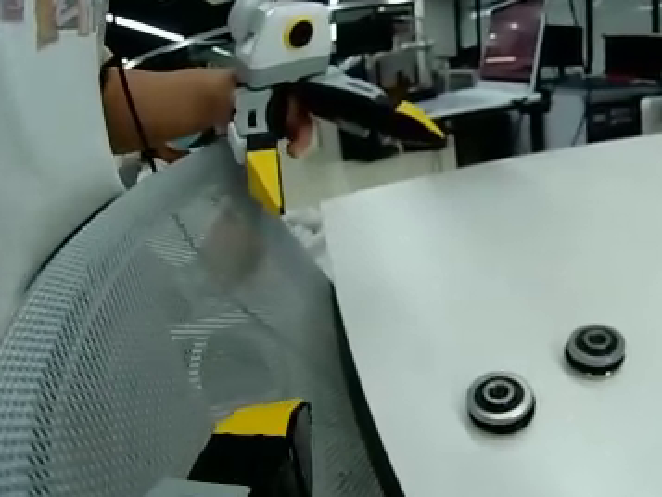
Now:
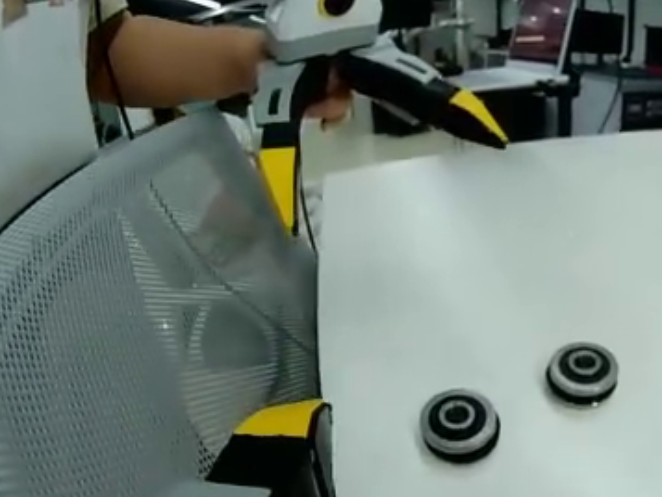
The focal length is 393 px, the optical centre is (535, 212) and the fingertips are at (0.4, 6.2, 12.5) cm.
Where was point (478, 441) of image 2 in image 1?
[518, 413]
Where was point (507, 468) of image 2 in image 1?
[544, 438]
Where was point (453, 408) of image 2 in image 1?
[495, 387]
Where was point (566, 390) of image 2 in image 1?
[584, 363]
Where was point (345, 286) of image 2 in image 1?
[365, 298]
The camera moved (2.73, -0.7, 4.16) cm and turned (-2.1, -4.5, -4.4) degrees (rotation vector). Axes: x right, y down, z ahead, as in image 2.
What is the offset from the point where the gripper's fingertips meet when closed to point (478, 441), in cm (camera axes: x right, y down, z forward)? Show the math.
Match in image 1: (518, 413)
Lens distortion: too large to triangulate
Estimated depth ≈ 17.2 cm
Right of the camera ≈ -2.9 cm
Down from the camera ≈ 11.5 cm
From the fingertips = (right, down, depth) - fingertips = (-2.9, 11.5, 17.2) - (0.4, 6.2, 12.5) = (-3.3, 5.3, 4.7) cm
If I closed now, would that point be between the fingertips? no
